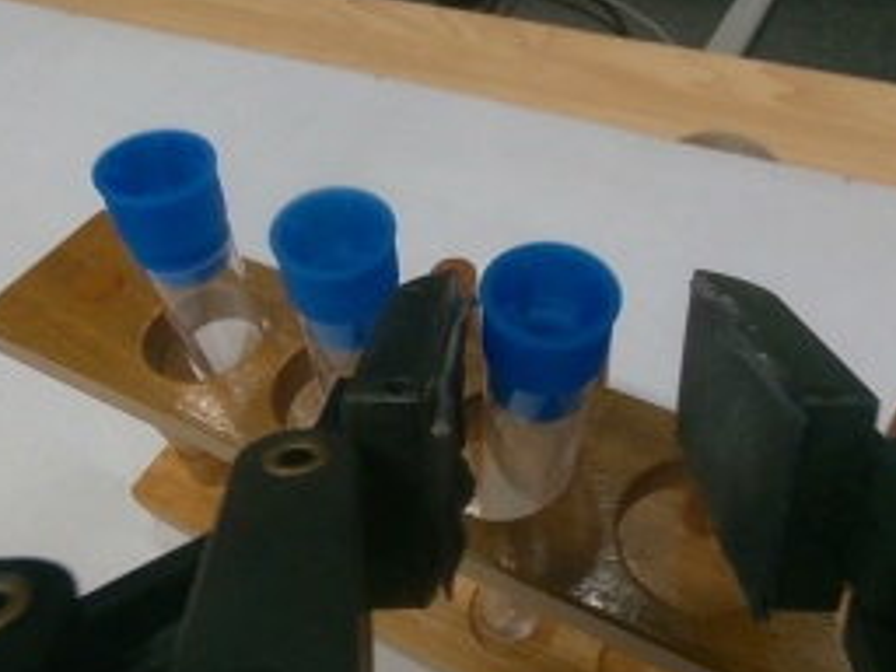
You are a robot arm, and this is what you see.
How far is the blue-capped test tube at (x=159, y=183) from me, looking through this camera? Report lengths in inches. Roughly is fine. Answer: 4 inches
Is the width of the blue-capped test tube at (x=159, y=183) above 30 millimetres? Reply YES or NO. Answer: NO
